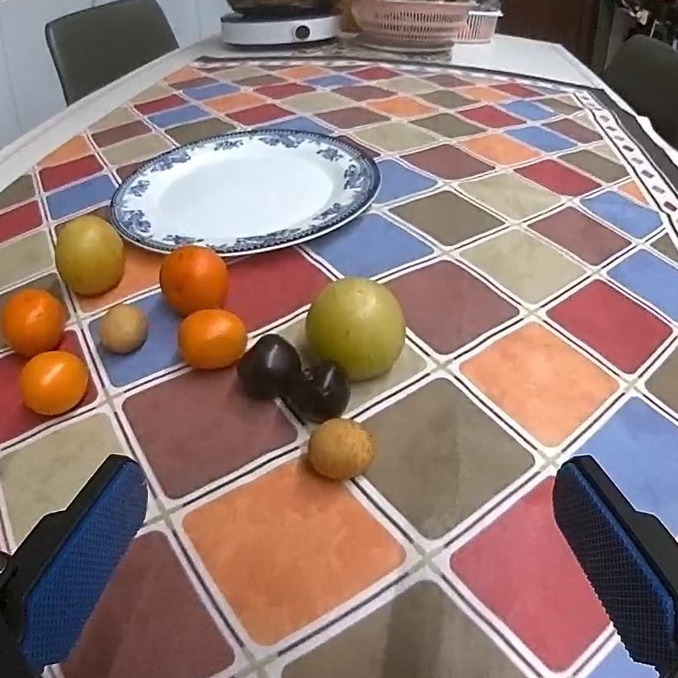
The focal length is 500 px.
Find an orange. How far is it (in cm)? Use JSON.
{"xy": [213, 335], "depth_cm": 23.8}
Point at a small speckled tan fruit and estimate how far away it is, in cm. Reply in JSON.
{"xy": [340, 449], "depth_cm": 19.5}
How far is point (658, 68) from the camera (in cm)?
69.2
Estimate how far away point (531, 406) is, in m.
0.234
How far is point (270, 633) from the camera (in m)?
0.152
